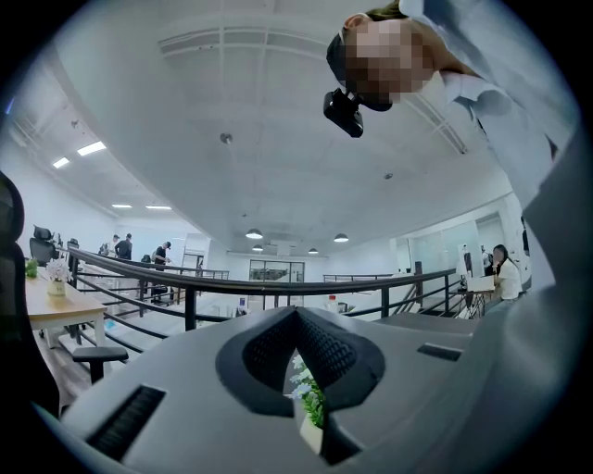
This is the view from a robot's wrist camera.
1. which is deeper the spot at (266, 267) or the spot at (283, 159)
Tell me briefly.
The spot at (266, 267).
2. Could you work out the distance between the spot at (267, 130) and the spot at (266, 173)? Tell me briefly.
126 cm or so.
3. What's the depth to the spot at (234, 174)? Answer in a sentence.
I'd estimate 332 cm.
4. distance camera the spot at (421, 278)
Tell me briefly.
Estimated at 110 cm.
